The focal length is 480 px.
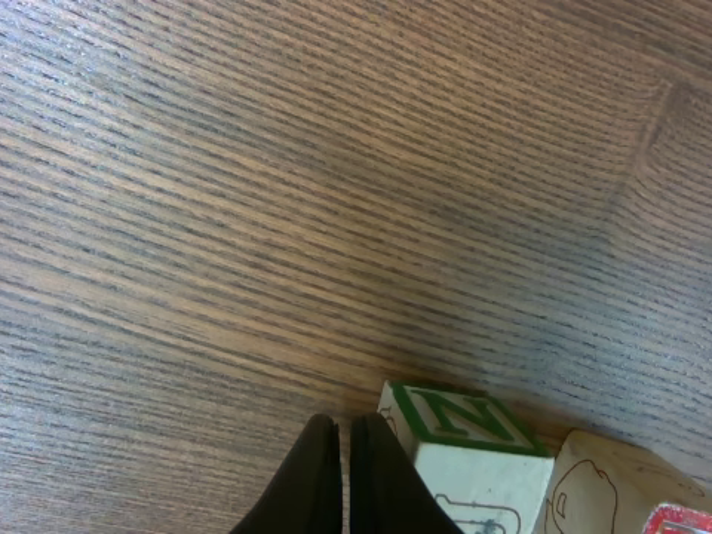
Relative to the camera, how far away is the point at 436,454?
92 mm

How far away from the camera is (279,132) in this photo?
105mm

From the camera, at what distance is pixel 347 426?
119 millimetres

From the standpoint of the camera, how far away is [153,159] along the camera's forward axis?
0.335ft

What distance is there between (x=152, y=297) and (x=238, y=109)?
1.80 inches

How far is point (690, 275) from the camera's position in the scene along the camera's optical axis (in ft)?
0.416

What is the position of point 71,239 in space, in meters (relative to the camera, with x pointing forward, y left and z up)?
(0.103, 0.061, 0.006)

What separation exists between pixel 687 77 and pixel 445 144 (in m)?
0.063

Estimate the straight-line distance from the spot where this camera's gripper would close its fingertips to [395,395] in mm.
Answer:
19

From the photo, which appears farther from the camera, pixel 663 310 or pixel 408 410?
pixel 663 310

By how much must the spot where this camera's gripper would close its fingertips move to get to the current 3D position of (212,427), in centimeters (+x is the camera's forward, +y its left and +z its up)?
(1.9, 3.2, -0.4)

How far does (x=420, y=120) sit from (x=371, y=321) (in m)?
0.048

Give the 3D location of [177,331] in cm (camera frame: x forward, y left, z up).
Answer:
(10.9, 4.1, -1.5)

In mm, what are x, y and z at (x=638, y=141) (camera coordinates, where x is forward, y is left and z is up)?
(118, -69, 31)

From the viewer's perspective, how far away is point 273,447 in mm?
117

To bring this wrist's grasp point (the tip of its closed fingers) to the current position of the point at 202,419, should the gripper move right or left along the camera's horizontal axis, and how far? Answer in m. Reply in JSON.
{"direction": "left", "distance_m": 0.035}

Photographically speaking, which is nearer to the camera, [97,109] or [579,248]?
[97,109]

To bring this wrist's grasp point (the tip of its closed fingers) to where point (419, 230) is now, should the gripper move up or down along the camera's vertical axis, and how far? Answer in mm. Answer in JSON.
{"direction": "up", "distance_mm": 42}

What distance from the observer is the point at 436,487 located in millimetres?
93

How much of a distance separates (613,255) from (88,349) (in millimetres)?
128

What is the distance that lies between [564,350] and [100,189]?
117 mm

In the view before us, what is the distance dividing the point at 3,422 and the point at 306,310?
0.238 ft

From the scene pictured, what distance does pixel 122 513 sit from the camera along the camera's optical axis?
0.376ft

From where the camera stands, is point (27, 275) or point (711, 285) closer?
point (27, 275)

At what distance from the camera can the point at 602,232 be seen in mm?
121
